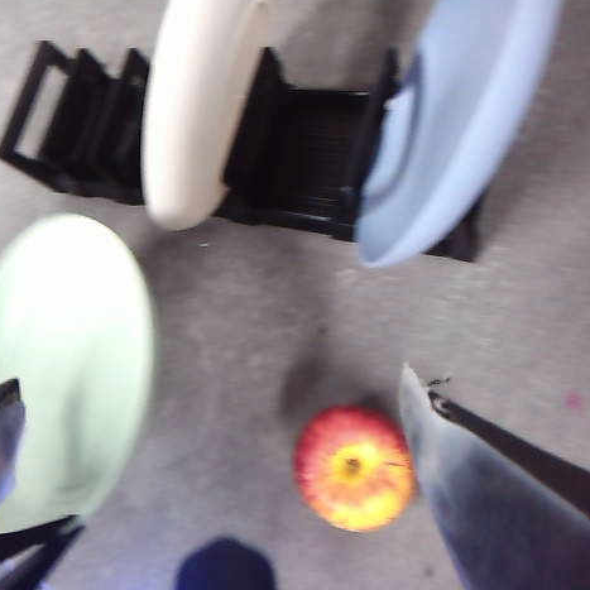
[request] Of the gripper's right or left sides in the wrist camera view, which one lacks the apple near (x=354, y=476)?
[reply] left
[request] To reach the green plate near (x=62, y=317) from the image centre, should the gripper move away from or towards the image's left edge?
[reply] towards
